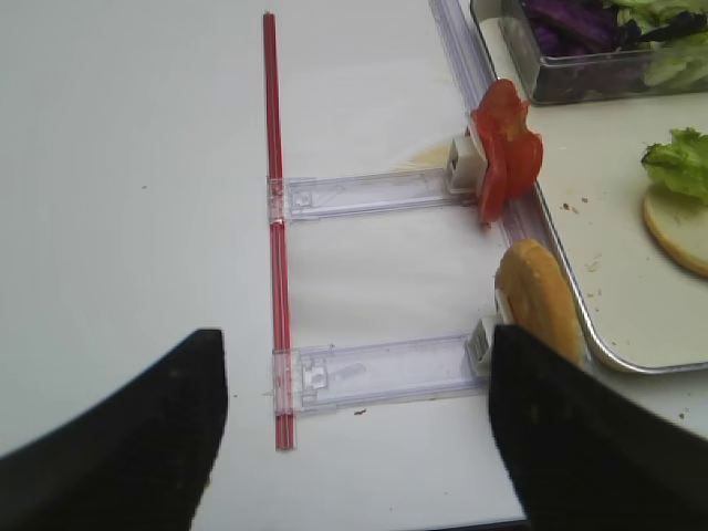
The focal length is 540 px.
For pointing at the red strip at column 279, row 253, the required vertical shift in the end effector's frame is down.
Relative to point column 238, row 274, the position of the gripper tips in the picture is lower.
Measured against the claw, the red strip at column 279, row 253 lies left.
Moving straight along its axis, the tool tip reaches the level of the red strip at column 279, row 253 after 22.8cm.
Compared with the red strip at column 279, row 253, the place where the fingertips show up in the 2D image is lower.
